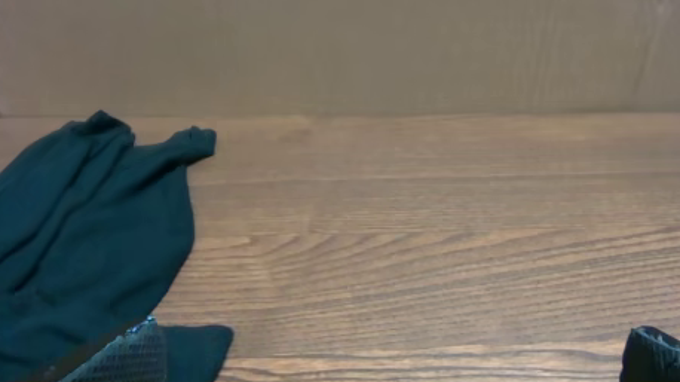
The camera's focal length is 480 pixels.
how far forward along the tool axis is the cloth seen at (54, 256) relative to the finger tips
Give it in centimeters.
22.1

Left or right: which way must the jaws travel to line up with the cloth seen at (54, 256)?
left

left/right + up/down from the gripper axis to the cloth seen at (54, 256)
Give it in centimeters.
left: 25.5, down: 14.0

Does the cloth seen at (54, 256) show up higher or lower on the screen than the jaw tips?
higher

